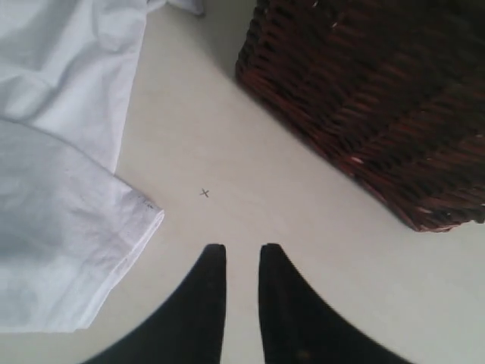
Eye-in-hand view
the basket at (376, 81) horizontal side vs hand: right
Image vertical correction to aim the fingers at the basket: up
axial distance tip to the basket (centimeters): 17.2
